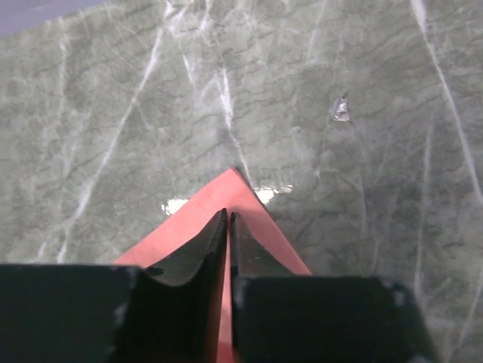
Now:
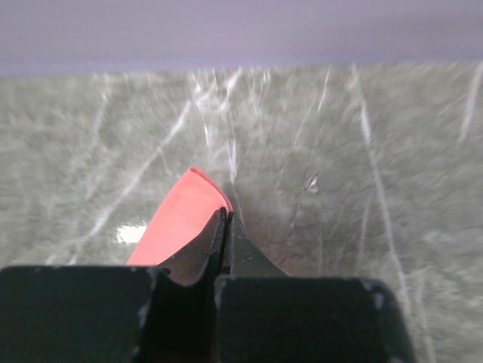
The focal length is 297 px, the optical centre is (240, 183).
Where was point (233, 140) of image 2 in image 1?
[223, 68]
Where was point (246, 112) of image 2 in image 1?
[235, 25]
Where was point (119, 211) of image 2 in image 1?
[102, 184]
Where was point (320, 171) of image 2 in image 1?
[350, 88]
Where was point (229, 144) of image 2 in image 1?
[218, 75]
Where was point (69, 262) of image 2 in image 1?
[60, 251]
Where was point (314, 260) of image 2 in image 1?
[354, 218]
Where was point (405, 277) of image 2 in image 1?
out of view
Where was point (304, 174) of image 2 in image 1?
[327, 97]
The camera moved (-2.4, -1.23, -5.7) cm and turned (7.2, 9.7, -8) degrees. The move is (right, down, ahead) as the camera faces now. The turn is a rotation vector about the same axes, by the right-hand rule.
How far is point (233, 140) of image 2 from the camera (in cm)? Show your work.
Match in image 1: (223, 68)
Lens distortion: small
Corrected for the turn = (223, 68) rotated by (-7.2, -9.7, 8) degrees = (187, 103)
Parallax in x = 187 - 233 = -46 px
Pixels from centre = 187 - 240 = -53 px
Depth = (focal length · move right - pixels from centre · move ahead) / parallax = (297 · (-2.4) - (-53) · (-5.7)) / (-46) = (-712.8 - 302.1) / (-46) = -1014.9 / (-46) = 22.1 cm
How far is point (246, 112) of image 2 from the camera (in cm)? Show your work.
Match in image 1: (235, 25)
Lens distortion: small
Corrected for the turn = (235, 25) rotated by (-7.2, -9.7, 8) degrees = (205, 66)
Parallax in y = 66 - 112 = -46 px
Pixels from centre = 66 - 183 = -117 px
Depth = (focal length · move down - pixels from centre · move ahead) / parallax = (297 · (-1.23) - (-117) · (-5.7)) / (-46) = (-365.31 - 666.9) / (-46) = -1032.21 / (-46) = 22.4 cm
